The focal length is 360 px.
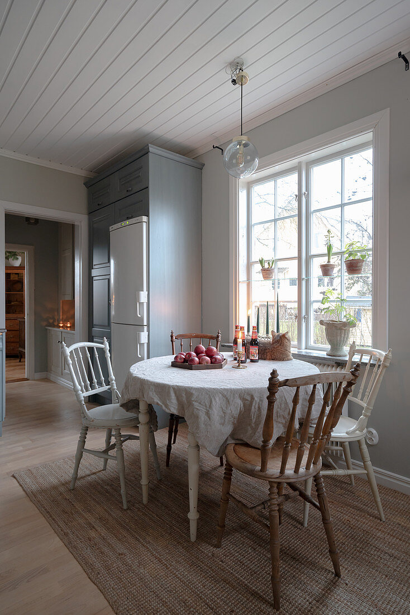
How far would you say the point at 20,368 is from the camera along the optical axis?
655 centimetres

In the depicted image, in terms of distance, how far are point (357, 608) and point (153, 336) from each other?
239cm

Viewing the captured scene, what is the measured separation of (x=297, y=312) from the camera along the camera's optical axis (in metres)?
2.98

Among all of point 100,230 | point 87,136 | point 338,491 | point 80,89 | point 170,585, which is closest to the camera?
point 170,585

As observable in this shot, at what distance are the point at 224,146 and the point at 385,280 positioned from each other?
2.06 meters

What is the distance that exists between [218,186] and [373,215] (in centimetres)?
164

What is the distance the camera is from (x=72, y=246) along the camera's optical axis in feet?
18.0

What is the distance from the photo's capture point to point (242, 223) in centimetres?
340

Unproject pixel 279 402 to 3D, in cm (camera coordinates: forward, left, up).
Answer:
(171, -35, -45)

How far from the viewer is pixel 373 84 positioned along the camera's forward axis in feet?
7.77

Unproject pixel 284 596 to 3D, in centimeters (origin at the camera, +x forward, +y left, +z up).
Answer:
(141, -31, -114)

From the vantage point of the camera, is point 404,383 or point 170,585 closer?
point 170,585

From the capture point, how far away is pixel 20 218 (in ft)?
18.1

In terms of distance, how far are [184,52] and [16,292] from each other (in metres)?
7.32

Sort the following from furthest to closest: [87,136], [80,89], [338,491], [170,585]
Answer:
1. [87,136]
2. [80,89]
3. [338,491]
4. [170,585]

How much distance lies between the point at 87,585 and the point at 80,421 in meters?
2.21

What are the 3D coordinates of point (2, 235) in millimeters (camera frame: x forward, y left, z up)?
(3650, 2065, 738)

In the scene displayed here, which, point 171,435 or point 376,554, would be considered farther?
point 171,435

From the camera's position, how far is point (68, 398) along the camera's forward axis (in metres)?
4.48

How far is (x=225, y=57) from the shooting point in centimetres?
229

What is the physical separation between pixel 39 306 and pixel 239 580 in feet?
16.9

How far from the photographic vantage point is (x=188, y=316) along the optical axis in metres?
3.64

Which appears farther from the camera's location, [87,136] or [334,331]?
[87,136]
